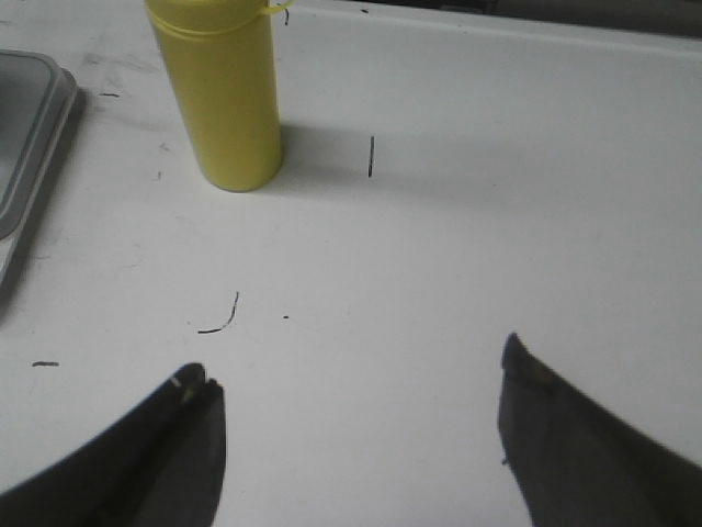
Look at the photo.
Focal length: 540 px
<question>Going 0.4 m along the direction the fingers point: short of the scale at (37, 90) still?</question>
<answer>No.</answer>
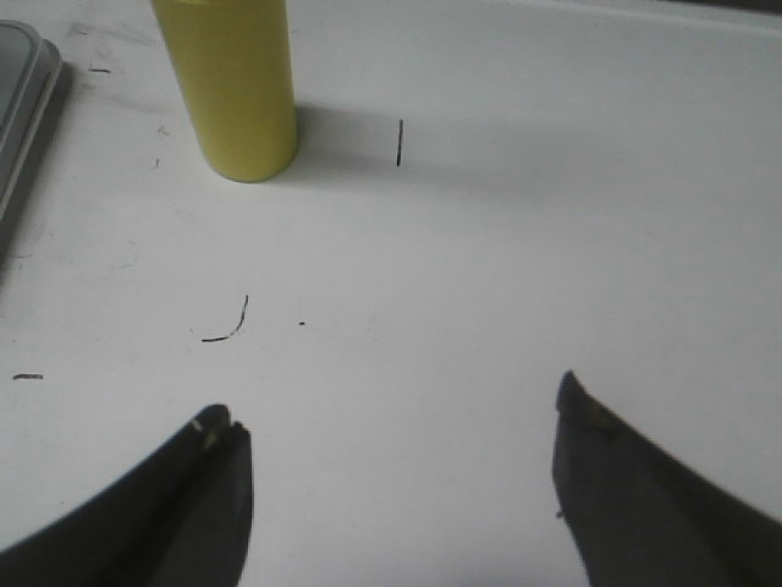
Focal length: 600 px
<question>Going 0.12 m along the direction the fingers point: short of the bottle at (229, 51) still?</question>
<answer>Yes.</answer>
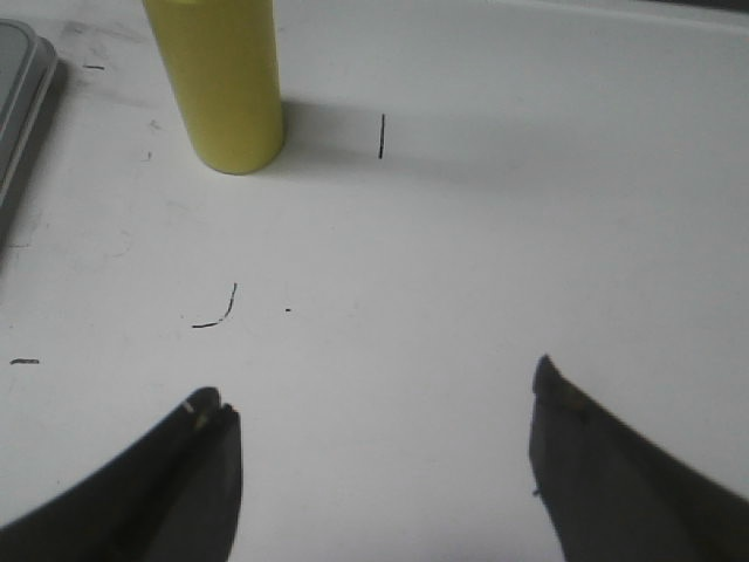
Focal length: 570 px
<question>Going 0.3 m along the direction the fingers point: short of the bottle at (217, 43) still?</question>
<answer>No.</answer>
